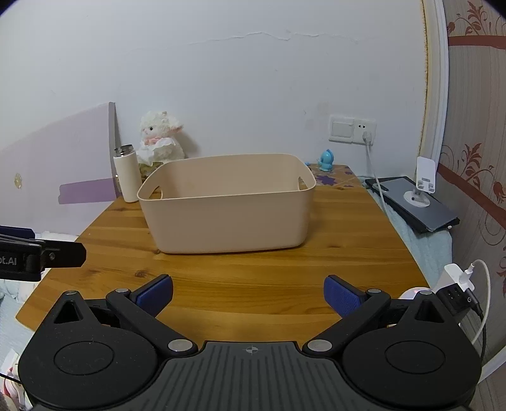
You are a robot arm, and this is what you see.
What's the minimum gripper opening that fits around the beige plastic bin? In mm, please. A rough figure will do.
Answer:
roughly 268 millimetres
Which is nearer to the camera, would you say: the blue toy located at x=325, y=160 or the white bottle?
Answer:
the white bottle
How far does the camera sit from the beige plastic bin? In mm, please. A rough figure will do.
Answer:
roughly 340 millimetres
